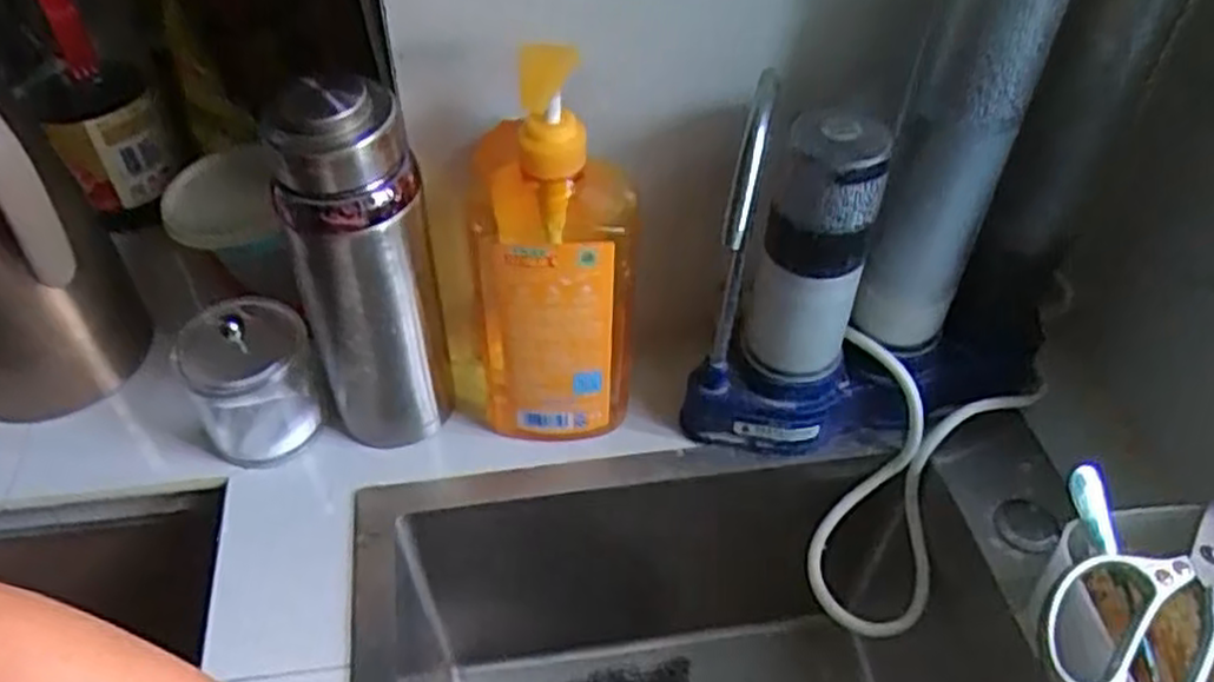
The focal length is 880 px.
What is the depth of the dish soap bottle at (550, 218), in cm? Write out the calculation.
Edge pixels: (550, 42), (550, 439)
Real size ≈ 23.9 cm
Apparent size = 439 − 42 = 397 px
Distance = focal length × real size ÷ apparent size = 880 × 23.9 ÷ 397 = 53.0 cm
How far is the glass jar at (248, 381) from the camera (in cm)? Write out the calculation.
Edge pixels: (219, 302), (291, 457)
Real size ≈ 11.0 cm
Apparent size = √((291 − 219)² + (457 − 302)²) = 171 px
Distance = focal length × real size ÷ apparent size = 880 × 11.0 ÷ 171 = 56.6 cm
